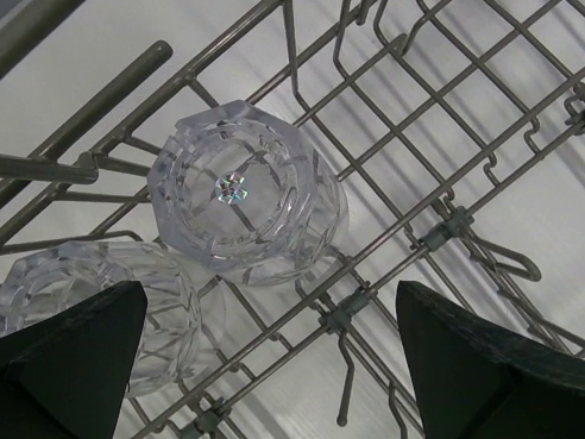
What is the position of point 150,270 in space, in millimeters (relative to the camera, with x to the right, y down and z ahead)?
(-63, 23, 205)

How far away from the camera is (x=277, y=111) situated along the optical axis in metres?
0.304

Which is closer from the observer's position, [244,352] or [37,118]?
[244,352]

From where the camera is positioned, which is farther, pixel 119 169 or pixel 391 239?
pixel 391 239

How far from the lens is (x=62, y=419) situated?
9.6 centimetres

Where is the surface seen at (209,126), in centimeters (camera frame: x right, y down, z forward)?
(-3.2, -3.5, 18.0)

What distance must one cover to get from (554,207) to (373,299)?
5.41 inches

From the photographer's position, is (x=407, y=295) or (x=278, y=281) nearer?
(x=407, y=295)

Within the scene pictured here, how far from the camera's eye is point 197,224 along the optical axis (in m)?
0.175

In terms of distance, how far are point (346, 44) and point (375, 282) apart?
154 millimetres

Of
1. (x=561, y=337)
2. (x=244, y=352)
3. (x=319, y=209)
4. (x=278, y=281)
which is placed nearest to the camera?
(x=319, y=209)

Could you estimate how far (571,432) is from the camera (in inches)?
2.35

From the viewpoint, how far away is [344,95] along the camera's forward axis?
305mm

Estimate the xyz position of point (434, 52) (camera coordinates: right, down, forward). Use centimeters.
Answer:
(9.1, -10.7, 30.4)

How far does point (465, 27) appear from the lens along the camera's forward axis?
30.3cm

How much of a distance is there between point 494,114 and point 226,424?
0.883ft

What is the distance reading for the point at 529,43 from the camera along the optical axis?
0.304 m

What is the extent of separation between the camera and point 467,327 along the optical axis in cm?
10.1

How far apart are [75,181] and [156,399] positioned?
22.8cm

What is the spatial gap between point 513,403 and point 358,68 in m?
0.251

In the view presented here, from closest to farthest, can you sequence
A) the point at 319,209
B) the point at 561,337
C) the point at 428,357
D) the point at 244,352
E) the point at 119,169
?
the point at 428,357 → the point at 119,169 → the point at 319,209 → the point at 244,352 → the point at 561,337

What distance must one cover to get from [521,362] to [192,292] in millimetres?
175

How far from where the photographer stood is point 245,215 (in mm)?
177
